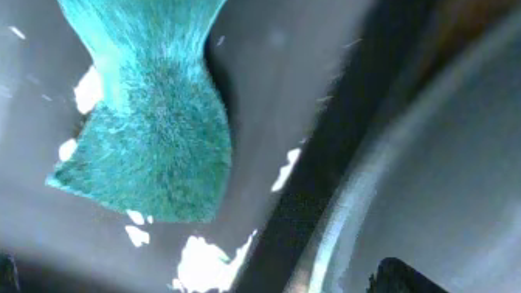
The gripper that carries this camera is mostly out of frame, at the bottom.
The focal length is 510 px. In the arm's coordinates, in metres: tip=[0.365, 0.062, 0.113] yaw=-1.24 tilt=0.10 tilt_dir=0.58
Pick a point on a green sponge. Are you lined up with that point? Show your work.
Green sponge: at (152, 73)
Going straight down, the gripper lands at: (198, 102)
Gap right in the image ≈ -0.017 m
Gap up in the image ≈ 0.011 m
Image right, in the arm's axes = (cos(yaw), sin(yaw)) = (cos(-1.24), sin(-1.24)) = (0.325, -0.946)
Image up, in the arm's axes = (-sin(yaw), cos(yaw)) = (0.946, 0.325)
Move = gap right · image right + gap up · image up = -0.017 · (0.325, -0.946) + 0.011 · (0.946, 0.325) = (0.005, 0.020) m
Goal = tip + move = (0.365, 0.062) + (0.005, 0.020) = (0.370, 0.082) m
Distance to move = √(0.005² + 0.020²) = 0.021 m
Lined up (within 0.02 m)? 0.021 ≥ 0.02, so no
